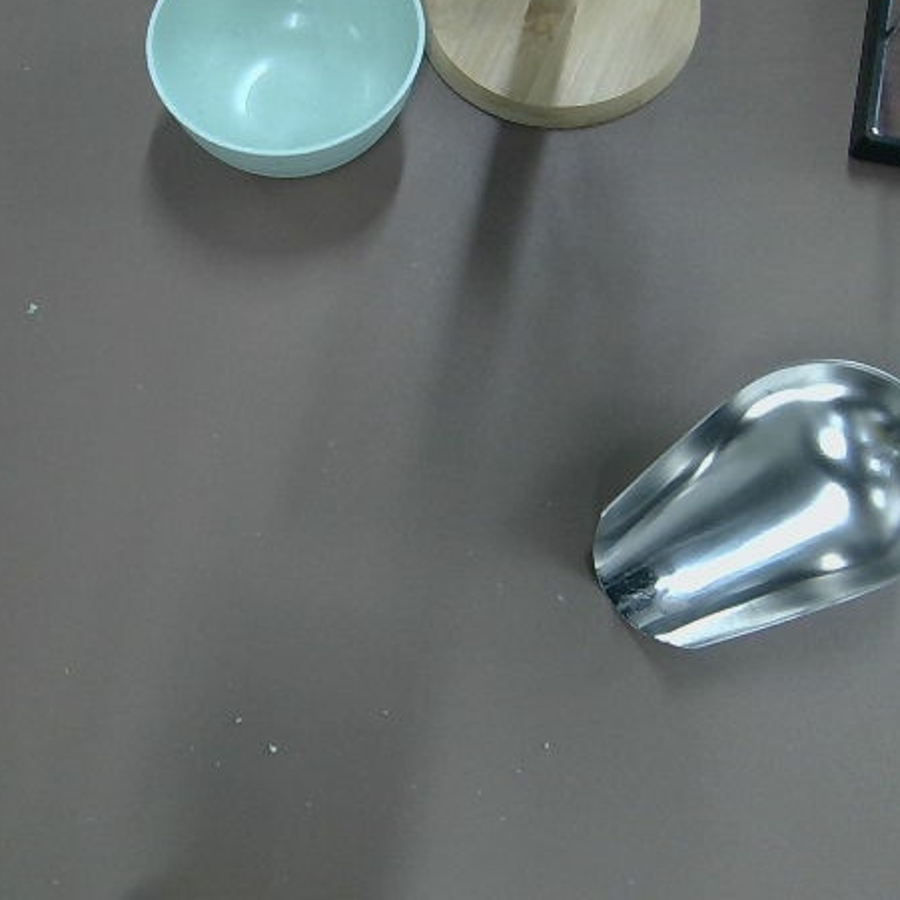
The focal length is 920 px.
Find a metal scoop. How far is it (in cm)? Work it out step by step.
Pixel: (813, 489)
Endpoints: (757, 382), (831, 605)
Span in the image = sqrt((831 - 757)**2 + (605 - 382)**2) = 235 px
Physical span ~ 9.8 cm
Distance from the camera = focal length * physical span / span in the image = 920 * 9.8 / 235 = 38.4 cm
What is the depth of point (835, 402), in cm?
39.5
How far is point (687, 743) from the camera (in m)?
0.393
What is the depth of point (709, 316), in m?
0.449
